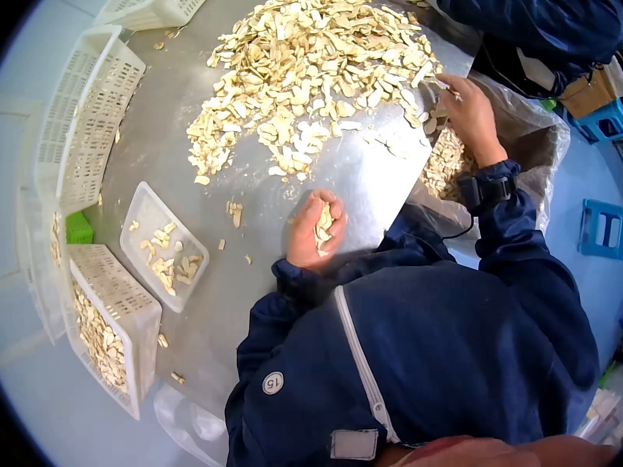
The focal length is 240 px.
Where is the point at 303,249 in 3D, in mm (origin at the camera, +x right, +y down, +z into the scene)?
(-13, 25, 369)

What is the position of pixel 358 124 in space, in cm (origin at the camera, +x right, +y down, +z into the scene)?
(7.9, -18.7, 37.6)

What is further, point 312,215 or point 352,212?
point 352,212

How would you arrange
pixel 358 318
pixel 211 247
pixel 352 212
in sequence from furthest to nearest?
pixel 211 247
pixel 352 212
pixel 358 318

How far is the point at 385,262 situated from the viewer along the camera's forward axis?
1.212ft

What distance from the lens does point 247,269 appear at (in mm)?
461

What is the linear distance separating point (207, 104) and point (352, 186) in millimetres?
336

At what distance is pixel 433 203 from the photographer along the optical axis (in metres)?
0.469

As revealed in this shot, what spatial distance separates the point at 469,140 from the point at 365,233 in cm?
23.8

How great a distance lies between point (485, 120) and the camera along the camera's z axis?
255mm

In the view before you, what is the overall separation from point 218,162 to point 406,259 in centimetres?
38.8

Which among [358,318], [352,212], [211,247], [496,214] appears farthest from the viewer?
[211,247]

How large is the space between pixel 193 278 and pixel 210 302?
0.214ft

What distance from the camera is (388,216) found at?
1.318 ft

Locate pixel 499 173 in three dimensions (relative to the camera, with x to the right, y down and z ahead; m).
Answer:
(0.263, -0.084, 0.253)

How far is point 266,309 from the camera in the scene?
393mm

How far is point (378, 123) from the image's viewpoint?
37.4cm

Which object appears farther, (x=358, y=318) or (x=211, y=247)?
(x=211, y=247)

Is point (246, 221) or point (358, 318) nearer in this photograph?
point (358, 318)

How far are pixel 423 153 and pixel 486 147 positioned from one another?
0.123 meters

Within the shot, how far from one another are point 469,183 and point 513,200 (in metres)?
0.079

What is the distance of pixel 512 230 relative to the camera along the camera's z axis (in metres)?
0.260

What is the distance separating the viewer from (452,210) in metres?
0.456
